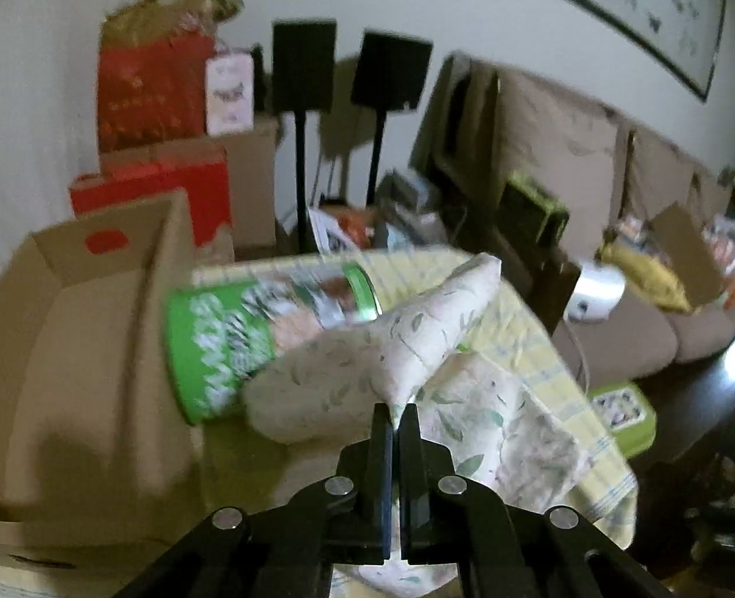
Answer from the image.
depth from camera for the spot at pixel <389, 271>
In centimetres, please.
The depth is 44.2 centimetres.
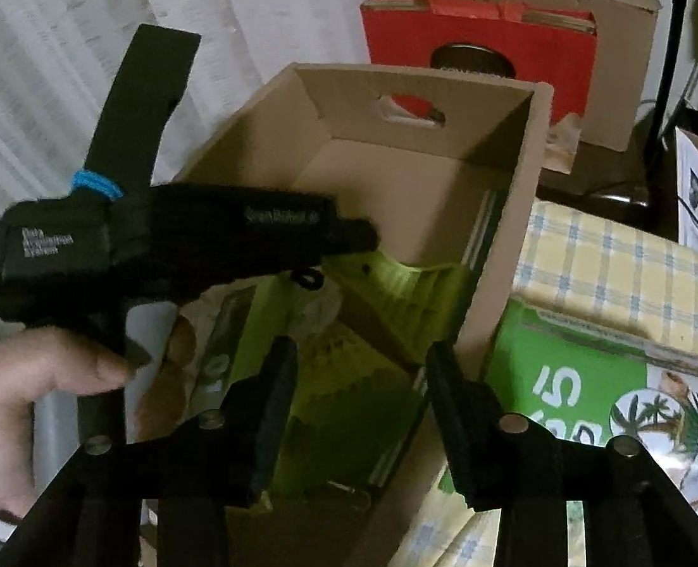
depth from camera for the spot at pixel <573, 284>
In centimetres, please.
The depth is 24.3 centimetres.
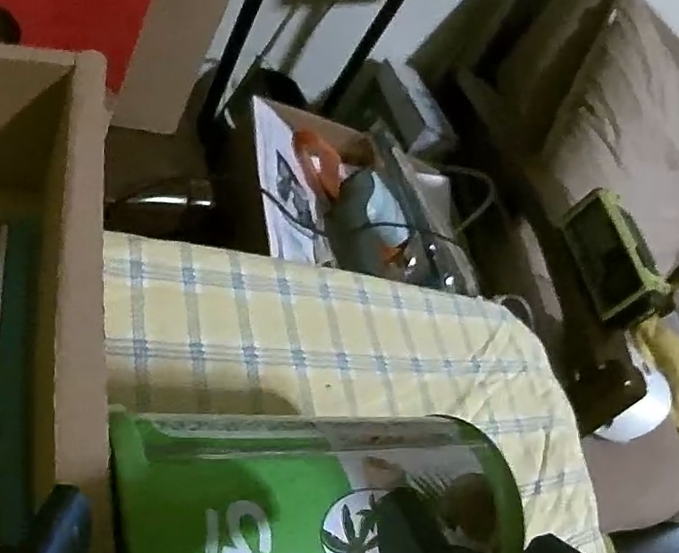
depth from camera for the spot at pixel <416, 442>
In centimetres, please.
The depth is 18.4 centimetres.
